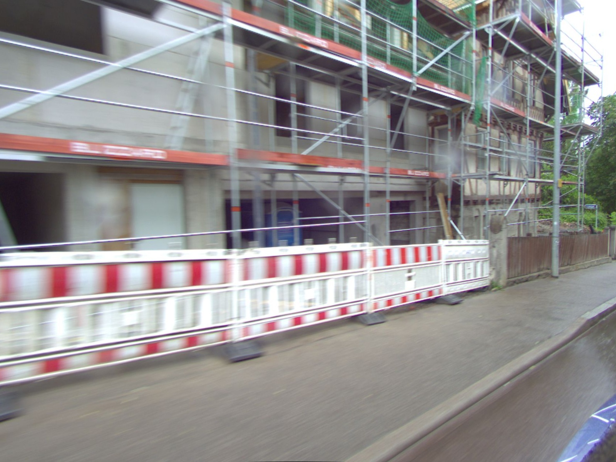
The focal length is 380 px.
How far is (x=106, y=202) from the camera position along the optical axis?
249 inches

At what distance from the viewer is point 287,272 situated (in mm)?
4586

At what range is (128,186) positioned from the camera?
6510 millimetres

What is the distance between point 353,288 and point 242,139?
436 centimetres

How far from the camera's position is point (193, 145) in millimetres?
6167

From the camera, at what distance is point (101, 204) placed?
6.19m

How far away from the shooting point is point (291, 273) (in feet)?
15.2

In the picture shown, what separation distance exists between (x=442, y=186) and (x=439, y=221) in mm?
1118

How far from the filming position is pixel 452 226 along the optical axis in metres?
11.4

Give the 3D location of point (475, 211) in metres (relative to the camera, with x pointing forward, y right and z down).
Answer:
(13.30, 5.74, -0.65)

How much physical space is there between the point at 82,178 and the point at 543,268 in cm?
1094

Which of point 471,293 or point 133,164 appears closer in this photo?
point 133,164

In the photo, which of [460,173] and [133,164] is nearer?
[133,164]

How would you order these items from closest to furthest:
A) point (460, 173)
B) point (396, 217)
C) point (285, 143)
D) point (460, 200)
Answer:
point (285, 143) < point (460, 173) < point (460, 200) < point (396, 217)

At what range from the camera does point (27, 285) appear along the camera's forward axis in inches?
115

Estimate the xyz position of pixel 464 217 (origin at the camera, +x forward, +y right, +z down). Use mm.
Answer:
(12921, 5233, -432)

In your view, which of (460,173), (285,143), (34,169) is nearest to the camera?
(34,169)

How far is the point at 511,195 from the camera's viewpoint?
15.1 meters

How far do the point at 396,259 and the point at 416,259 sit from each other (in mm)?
602

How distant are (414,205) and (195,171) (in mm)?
8398

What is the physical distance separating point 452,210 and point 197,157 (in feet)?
31.9

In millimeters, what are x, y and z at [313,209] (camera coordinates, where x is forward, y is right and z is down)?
(13559, 199, -750)

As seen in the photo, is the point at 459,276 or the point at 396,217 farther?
the point at 396,217
